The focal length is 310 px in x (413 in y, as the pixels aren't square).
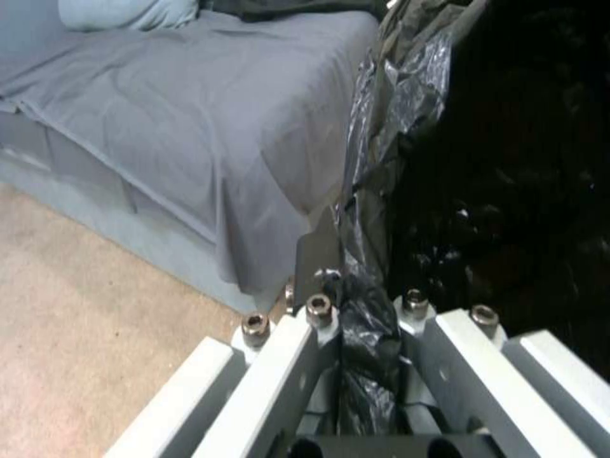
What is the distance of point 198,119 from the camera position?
0.462 meters

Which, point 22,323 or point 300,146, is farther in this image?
point 22,323

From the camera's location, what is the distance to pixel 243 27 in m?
0.748

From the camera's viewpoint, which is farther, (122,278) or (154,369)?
(122,278)

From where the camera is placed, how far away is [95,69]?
71.3 centimetres

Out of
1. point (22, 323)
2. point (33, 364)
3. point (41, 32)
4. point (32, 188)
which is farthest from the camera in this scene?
point (41, 32)

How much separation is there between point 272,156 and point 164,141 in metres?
0.163

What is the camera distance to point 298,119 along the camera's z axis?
0.487 metres

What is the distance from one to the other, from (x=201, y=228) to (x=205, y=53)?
1.211 ft

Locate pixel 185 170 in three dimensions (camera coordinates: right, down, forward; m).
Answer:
(-0.169, -0.068, 0.440)

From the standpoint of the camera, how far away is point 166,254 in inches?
25.87

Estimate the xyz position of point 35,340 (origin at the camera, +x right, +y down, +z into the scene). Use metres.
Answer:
(-0.580, 0.167, 0.671)

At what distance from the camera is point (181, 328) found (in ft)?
2.056

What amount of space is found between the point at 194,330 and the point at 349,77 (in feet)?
1.558

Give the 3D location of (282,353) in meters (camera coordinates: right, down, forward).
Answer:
(-0.006, 0.023, 0.081)

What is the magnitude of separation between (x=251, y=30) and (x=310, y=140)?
34.5 centimetres

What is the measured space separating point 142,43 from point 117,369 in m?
0.611

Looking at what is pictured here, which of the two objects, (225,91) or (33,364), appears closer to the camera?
(225,91)

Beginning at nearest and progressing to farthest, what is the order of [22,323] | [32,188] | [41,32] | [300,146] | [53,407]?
1. [300,146]
2. [53,407]
3. [22,323]
4. [32,188]
5. [41,32]

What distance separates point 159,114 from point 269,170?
0.208 metres

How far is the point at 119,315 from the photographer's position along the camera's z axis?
673 mm

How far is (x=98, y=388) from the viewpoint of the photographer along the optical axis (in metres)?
0.573

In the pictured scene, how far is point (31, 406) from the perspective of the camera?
57.5 centimetres
